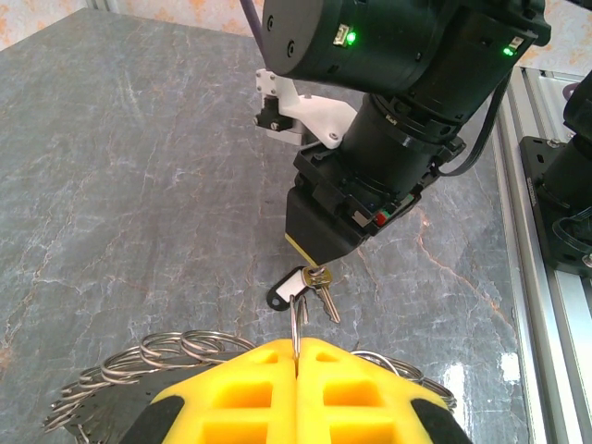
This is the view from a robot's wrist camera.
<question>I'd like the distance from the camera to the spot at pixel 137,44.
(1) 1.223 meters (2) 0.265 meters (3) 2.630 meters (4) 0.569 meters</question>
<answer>4</answer>
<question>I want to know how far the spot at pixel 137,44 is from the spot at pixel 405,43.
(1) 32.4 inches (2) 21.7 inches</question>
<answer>2</answer>
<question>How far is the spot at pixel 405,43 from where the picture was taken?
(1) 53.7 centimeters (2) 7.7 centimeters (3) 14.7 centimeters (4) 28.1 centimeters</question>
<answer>3</answer>
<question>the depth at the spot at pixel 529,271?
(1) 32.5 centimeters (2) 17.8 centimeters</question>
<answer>1</answer>
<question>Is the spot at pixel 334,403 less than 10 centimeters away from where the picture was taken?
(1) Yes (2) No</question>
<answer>1</answer>
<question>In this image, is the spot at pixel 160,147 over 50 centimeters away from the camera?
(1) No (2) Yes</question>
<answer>1</answer>
